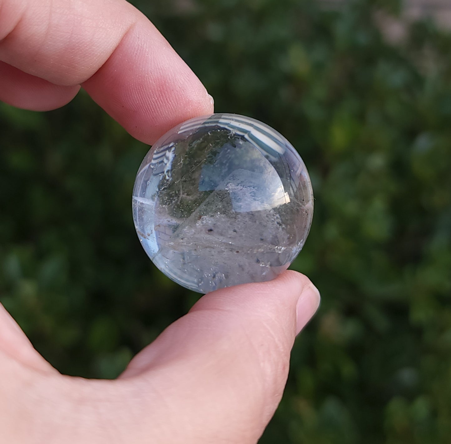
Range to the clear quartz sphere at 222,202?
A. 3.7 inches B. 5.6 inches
B. 5.6 inches
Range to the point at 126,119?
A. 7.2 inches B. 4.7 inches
A. 7.2 inches
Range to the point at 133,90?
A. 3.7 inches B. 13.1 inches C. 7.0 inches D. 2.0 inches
C. 7.0 inches
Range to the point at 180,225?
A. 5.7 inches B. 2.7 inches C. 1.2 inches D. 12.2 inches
A. 5.7 inches
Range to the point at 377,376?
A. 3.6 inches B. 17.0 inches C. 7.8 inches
C. 7.8 inches
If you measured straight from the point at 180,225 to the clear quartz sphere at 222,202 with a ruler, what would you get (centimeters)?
1.0 centimeters.
